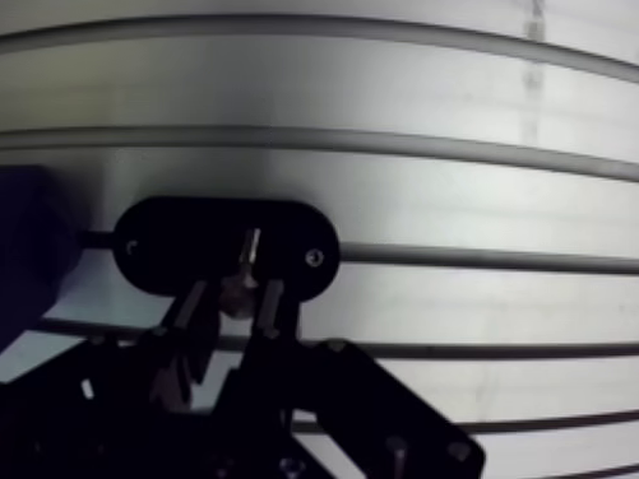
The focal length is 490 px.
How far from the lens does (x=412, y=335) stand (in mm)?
233

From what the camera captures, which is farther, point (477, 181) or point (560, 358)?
point (560, 358)

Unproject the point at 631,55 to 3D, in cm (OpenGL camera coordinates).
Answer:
(15.2, 9.2, -19.1)

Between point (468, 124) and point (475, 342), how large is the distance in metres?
0.107

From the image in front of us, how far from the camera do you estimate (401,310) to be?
0.229 metres

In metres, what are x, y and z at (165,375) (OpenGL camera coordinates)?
(-0.040, -0.035, -0.117)

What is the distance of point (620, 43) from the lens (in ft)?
0.623

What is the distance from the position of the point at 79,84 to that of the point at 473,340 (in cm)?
22.8

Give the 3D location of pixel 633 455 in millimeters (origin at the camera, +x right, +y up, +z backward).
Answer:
(215, -147, -260)

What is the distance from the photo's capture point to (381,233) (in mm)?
218

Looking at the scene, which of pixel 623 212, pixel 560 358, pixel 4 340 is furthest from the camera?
pixel 560 358

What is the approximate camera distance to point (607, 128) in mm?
202

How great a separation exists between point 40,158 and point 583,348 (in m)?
0.305

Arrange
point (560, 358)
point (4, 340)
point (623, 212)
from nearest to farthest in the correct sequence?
point (4, 340), point (623, 212), point (560, 358)

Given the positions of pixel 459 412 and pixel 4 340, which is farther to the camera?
pixel 459 412

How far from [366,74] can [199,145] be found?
0.079 m

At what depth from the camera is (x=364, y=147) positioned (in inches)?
8.41

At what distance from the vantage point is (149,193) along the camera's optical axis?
215 millimetres

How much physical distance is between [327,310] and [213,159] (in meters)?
0.087

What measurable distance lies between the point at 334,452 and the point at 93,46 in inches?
9.59

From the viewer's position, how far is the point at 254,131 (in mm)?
212

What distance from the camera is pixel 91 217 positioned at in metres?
0.218

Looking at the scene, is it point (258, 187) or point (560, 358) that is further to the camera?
point (560, 358)
